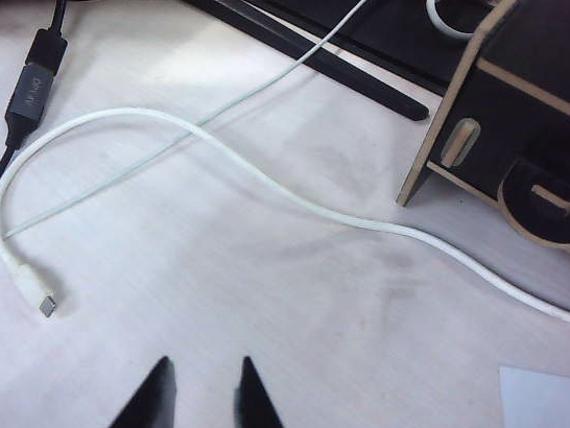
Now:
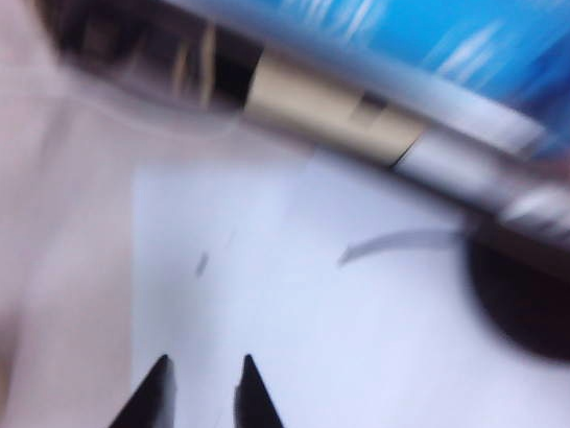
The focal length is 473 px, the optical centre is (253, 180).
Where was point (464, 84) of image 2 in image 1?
out of view
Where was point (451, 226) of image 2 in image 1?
out of view
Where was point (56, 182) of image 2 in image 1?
[401, 374]
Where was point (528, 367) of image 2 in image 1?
out of view
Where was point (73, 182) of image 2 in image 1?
[422, 379]
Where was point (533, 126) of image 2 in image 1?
out of view
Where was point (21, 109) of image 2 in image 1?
[355, 271]
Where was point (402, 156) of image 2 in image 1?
out of view
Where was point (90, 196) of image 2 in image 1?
[445, 405]
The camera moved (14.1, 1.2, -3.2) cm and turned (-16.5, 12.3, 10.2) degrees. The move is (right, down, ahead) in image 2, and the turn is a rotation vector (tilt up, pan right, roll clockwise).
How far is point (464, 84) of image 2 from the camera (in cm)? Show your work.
Match in image 1: out of view, so can't triangulate
Depth by eye: about 18.7 cm
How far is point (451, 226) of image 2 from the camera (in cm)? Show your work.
Match in image 1: out of view, so can't triangulate
Depth by eye: about 29.2 cm
